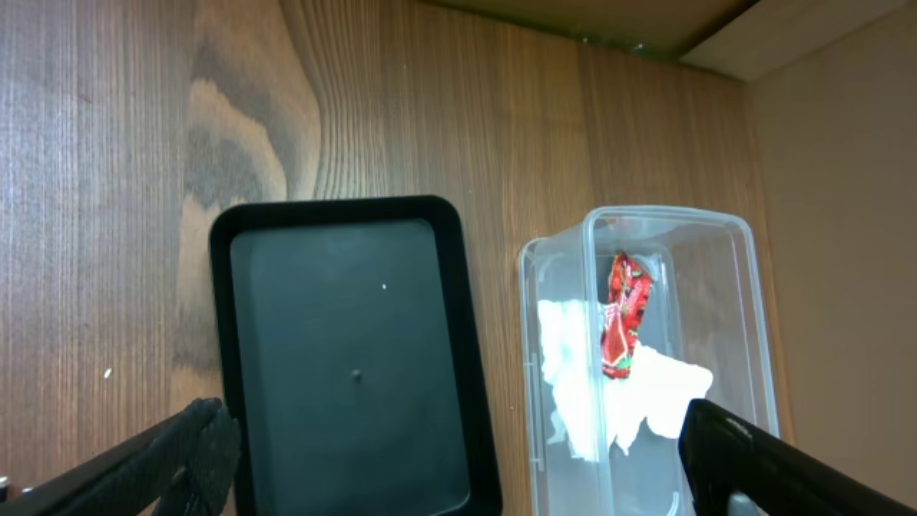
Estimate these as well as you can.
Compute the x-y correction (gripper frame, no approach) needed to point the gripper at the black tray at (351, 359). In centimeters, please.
left: 8.6, then down: 16.4
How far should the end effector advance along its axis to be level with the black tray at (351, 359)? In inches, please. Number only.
9.0
